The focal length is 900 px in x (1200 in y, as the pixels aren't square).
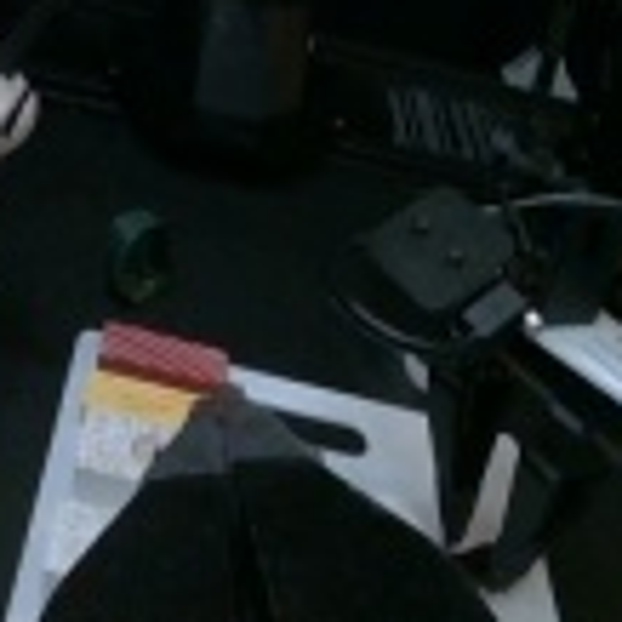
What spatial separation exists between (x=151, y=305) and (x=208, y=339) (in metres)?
0.04

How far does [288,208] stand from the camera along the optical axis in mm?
679

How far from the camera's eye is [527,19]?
3.023ft

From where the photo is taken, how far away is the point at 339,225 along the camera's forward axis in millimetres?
680

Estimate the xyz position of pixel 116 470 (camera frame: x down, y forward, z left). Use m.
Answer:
(0.059, 0.430, 0.095)

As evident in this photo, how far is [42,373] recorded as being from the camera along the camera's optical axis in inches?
19.76

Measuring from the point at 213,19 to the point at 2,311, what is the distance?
257mm

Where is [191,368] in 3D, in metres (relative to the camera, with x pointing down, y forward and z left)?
(0.024, 0.506, 0.069)

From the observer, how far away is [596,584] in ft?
1.66

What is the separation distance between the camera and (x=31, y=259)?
56.6 cm

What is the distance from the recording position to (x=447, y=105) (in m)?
0.87

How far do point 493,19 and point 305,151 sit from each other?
0.30 m

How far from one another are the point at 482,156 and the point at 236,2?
0.26 m

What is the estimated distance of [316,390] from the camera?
1.805ft

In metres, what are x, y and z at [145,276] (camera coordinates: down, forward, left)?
(-0.017, 0.574, 0.108)

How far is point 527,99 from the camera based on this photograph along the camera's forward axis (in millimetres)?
911
